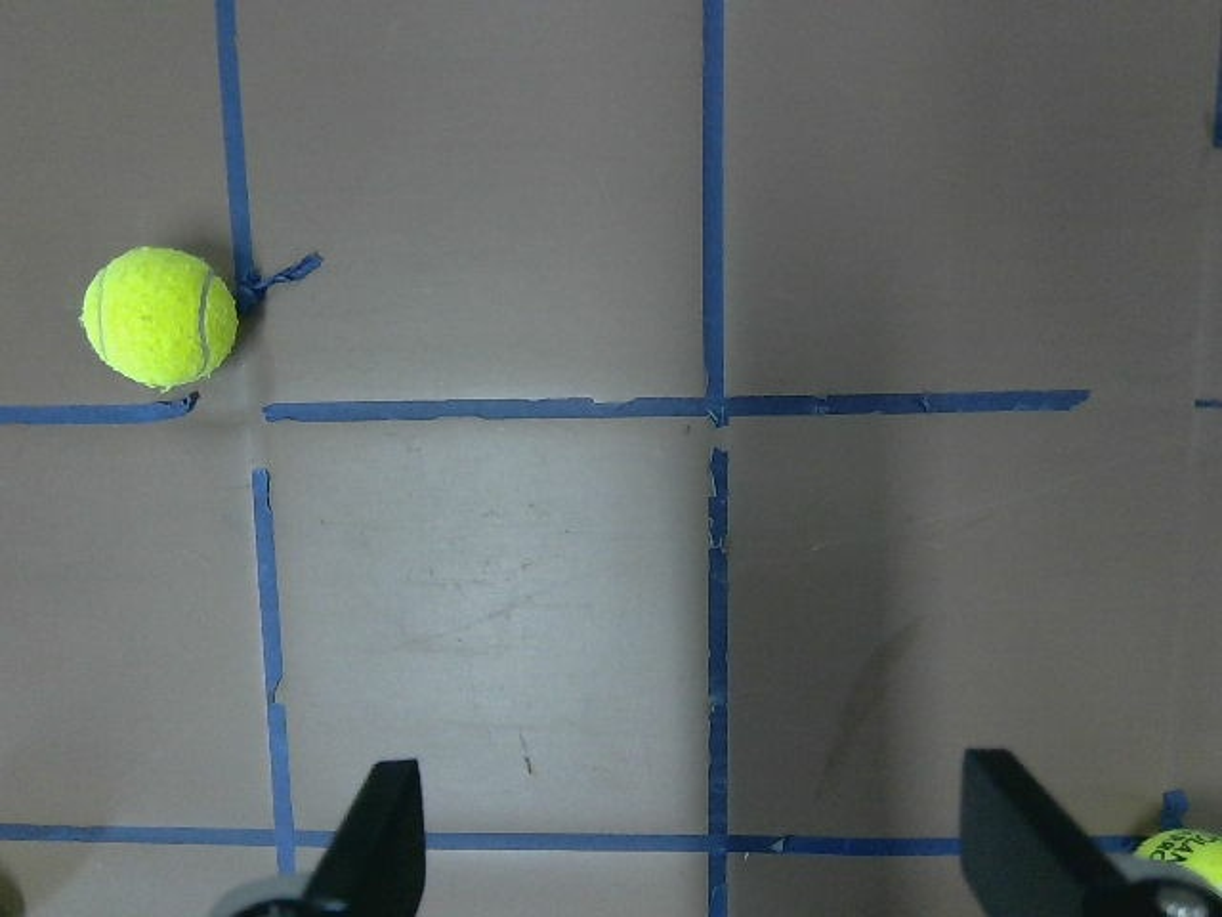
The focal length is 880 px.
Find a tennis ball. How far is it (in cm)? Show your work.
Position in the image: (159, 316)
Edge pixels: (106, 362), (213, 273)
Size in pixels = sqrt((213 - 106)^2 + (362 - 273)^2) = 139 px
Actual size ≈ 6.3 cm
Distance from the camera = focal length * actual size / size in pixels = 880 * 6.3 / 139 = 39.9 cm
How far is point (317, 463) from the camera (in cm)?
46.4
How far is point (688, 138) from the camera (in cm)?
43.2
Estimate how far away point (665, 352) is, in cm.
44.7
